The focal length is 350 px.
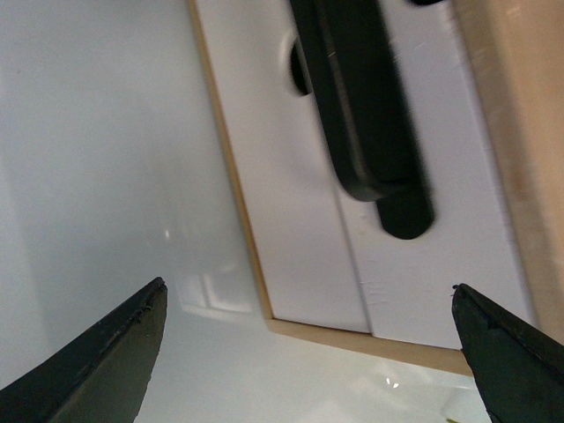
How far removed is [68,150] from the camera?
0.230m

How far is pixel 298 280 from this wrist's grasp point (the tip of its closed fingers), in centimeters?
13.9

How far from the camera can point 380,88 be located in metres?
0.144

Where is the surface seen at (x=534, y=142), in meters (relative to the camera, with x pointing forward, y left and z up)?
(0.122, -0.088, 0.026)

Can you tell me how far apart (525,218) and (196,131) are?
0.769ft

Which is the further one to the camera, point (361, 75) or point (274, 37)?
point (274, 37)

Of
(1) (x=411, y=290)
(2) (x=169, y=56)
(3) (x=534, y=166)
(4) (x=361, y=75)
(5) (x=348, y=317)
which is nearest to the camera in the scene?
(3) (x=534, y=166)

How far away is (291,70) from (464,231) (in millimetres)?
127

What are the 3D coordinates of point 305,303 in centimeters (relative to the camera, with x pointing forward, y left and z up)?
(23.7, -1.6, -5.9)

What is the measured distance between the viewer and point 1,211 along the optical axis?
204mm

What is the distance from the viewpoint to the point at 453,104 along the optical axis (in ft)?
0.443

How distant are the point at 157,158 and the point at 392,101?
7.17 inches

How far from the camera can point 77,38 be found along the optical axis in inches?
9.58

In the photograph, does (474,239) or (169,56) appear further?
(169,56)

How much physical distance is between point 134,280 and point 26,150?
0.347 ft

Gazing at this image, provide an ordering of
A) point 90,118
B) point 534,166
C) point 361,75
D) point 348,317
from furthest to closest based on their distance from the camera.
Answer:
1. point 90,118
2. point 348,317
3. point 361,75
4. point 534,166

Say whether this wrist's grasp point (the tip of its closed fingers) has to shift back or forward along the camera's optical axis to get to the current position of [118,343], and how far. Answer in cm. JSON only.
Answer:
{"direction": "back", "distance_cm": 2.6}

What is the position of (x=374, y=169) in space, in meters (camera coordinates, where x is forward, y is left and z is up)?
(0.140, -0.036, 0.018)

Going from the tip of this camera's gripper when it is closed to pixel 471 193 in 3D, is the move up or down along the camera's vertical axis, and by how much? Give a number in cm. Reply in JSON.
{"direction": "up", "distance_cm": 3.1}

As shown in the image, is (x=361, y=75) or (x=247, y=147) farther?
(x=247, y=147)

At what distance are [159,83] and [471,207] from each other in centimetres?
23.9

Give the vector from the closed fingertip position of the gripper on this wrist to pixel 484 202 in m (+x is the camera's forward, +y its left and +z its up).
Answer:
(0.033, -0.069, 0.028)

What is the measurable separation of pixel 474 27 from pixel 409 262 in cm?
9.8

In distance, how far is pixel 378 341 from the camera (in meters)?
0.190

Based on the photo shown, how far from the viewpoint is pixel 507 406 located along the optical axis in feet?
0.263

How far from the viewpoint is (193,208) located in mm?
273

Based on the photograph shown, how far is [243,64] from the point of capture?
0.782 feet
